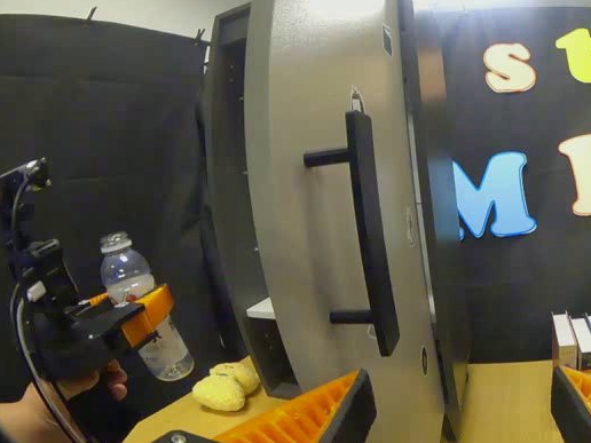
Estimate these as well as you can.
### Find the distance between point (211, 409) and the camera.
I'd say 73.9 cm.

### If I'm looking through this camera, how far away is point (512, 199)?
Close to 90.5 cm.

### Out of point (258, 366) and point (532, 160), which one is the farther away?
Point (532, 160), by depth.

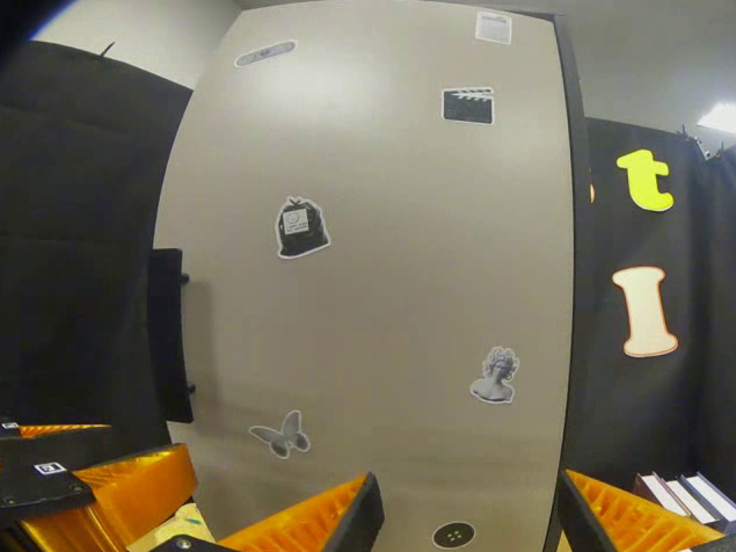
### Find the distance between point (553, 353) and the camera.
I'd say 25.5 cm.

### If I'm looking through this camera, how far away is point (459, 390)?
Close to 24.9 cm.

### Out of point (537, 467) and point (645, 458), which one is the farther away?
Point (645, 458), by depth.

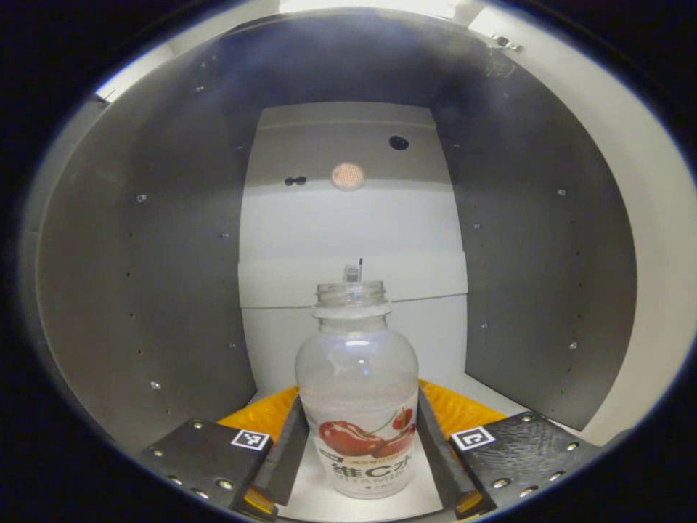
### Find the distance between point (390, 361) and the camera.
I'd say 9.9 cm.

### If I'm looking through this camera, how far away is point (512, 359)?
Close to 23.4 cm.

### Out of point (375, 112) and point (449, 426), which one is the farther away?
Point (375, 112), by depth.

